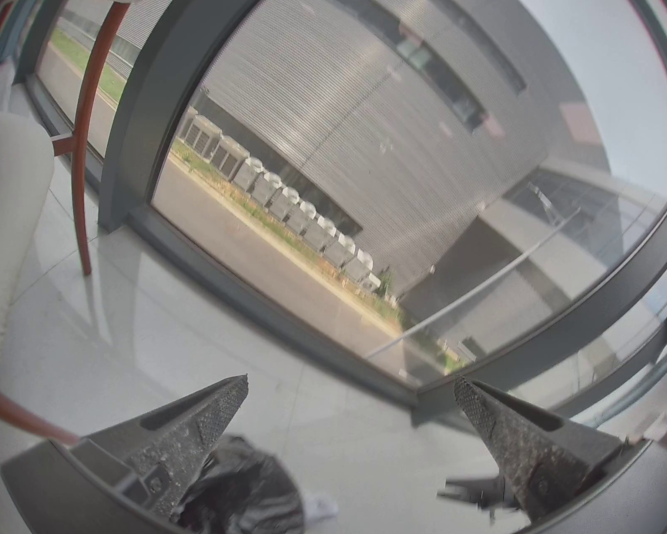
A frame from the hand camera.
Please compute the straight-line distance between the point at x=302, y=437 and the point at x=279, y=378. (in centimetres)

~19.8 centimetres.

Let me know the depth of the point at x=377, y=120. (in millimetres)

~437 millimetres.

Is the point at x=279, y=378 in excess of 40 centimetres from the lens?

Yes.

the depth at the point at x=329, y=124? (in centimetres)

~45.3 centimetres.

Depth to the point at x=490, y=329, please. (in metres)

~0.719 metres.

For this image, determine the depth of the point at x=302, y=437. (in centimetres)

~54.2 centimetres.

